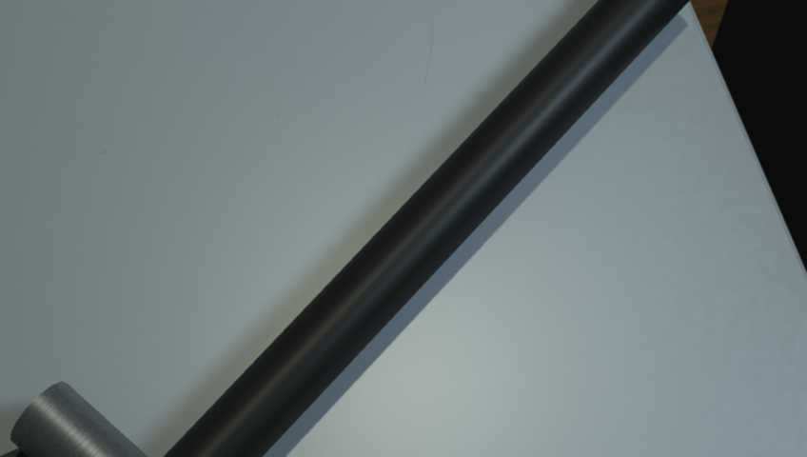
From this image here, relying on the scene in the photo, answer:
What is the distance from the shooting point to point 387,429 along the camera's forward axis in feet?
2.40

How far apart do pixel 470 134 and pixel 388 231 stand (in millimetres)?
48

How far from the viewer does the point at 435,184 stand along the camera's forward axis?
0.74 metres

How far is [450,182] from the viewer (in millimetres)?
735

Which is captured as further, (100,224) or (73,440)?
(100,224)

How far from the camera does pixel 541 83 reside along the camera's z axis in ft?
2.46

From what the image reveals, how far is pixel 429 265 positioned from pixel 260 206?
71mm

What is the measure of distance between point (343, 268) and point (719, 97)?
158 millimetres

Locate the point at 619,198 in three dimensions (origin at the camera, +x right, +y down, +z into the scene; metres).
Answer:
(0.078, -0.011, 0.763)

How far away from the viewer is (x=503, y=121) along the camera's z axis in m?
0.74

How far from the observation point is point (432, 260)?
730 mm

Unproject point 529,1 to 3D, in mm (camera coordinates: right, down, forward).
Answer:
(47, -85, 789)

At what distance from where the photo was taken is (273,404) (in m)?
0.71

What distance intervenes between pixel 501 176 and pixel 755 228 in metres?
0.10

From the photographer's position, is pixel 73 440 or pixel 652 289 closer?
pixel 73 440

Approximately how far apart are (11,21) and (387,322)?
18.6cm

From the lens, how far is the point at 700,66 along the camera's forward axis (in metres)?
0.78

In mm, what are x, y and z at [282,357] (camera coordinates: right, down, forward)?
(-41, 44, 713)

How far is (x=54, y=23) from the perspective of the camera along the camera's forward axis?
0.79 metres

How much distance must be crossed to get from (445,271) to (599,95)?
84 mm
